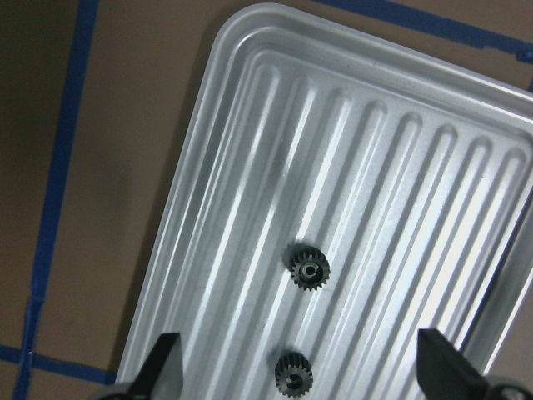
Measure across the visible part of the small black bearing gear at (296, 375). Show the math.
Real span ≈ 2.1 cm
Opposite edges: (275, 375), (311, 375)
Span in the image = 311 − 275 = 36 px
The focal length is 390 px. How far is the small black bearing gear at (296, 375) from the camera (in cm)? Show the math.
Depth = focal length × real span / span in the image = 390 × 2.1 / 36 = 22.8 cm
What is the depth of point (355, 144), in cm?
20.8
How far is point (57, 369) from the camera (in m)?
0.233
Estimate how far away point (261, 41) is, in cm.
19.7
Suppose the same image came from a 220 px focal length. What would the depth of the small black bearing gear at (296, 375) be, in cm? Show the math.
Depth = focal length × real span / span in the image = 220 × 2.1 / 36 = 12.8 cm
